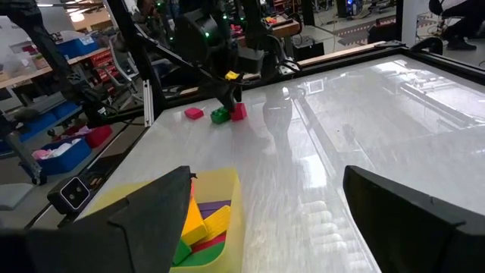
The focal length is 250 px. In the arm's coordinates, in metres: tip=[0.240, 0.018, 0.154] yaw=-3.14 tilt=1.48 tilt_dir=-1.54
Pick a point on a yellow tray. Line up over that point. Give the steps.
Yellow tray: at (216, 184)
Where the gripper would land: below the picture
Offset right in the picture ≈ -0.070 m
Offset up in the picture ≈ 0.159 m
Picture right, in the arm's axes = (cos(yaw), sin(yaw)) = (cos(-3.14), sin(-3.14)) = (-1.000, -0.002)
Picture up, in the arm's axes = (-sin(yaw), cos(yaw)) = (0.002, -1.000)
Move = offset right × picture right + offset up × picture up = -0.070 × (-1.000, -0.002) + 0.159 × (0.002, -1.000) = (0.070, -0.159) m
Goal = tip + move = (0.240, 0.018) + (0.070, -0.159) = (0.310, -0.141) m
Length of the move = √(0.070² + (-0.159)²) = 0.174 m
Lined up already (within 0.02 m)? 0.174 ≥ 0.02, so no
